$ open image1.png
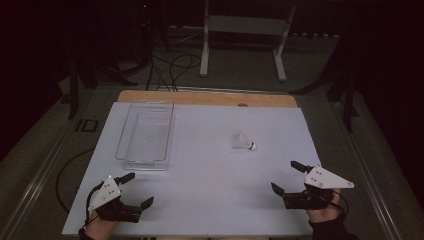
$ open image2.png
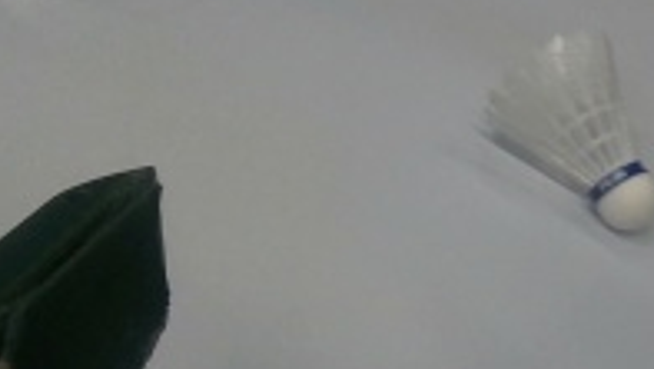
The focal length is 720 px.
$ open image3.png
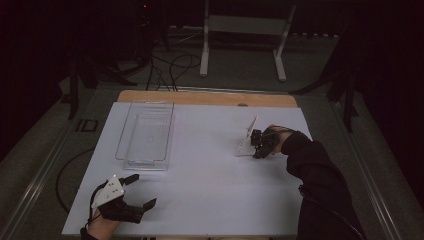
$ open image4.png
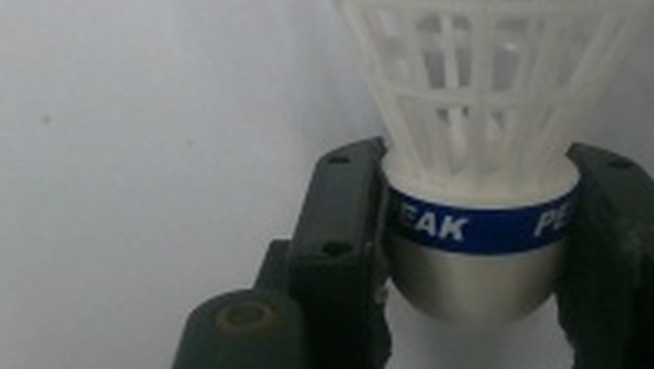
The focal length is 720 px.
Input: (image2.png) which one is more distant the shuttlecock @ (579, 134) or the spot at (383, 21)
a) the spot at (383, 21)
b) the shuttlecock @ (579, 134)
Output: a
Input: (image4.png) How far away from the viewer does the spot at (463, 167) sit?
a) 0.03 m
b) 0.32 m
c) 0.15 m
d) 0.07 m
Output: d
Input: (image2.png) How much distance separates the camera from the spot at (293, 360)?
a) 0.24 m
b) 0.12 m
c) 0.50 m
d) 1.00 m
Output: a
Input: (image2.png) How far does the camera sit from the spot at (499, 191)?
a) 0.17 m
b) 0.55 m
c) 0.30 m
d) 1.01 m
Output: c
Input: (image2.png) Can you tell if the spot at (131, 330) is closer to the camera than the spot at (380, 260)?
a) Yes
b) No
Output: a
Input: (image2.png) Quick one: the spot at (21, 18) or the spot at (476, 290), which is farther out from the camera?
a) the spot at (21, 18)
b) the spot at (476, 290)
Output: a
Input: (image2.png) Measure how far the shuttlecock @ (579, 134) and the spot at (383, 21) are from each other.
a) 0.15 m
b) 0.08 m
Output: a
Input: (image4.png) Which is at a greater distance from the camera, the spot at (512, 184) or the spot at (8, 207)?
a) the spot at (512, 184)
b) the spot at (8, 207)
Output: b
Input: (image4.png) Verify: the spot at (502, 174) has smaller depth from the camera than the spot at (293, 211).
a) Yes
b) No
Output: a
